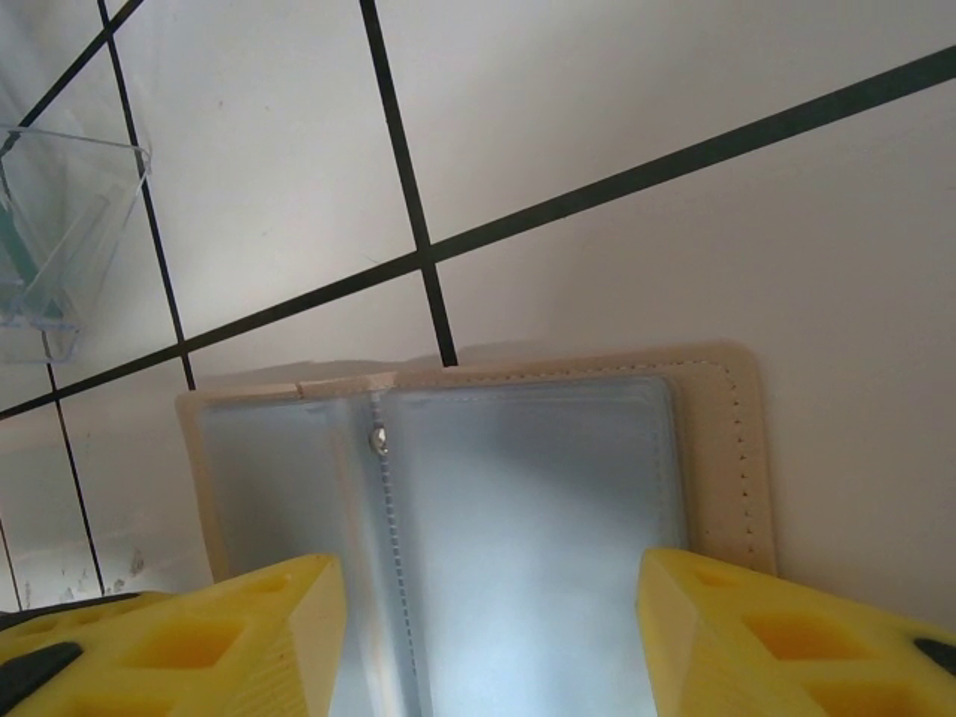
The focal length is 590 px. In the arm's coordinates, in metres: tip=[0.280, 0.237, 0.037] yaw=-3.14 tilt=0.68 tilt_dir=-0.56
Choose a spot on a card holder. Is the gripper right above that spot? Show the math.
Card holder: at (523, 508)
Going straight down, the gripper lands at: (548, 540)
Gap right in the picture ≈ -0.005 m
Gap up in the picture ≈ 0.005 m
Picture right, in the arm's axes = (cos(yaw), sin(yaw)) = (cos(-3.14), sin(-3.14)) = (-1.000, -0.002)
Picture up, in the arm's axes = (-sin(yaw), cos(yaw)) = (0.002, -1.000)
Move = gap right × picture right + gap up × picture up = -0.005 × (-1.000, -0.002) + 0.005 × (0.002, -1.000) = (0.005, -0.005) m
Goal = tip + move = (0.280, 0.237) + (0.005, -0.005) = (0.285, 0.232) m
Length of the move = √(0.005² + (-0.005)²) = 0.007 m
Lined up (within 0.02 m)? 0.007 < 0.02, so yes
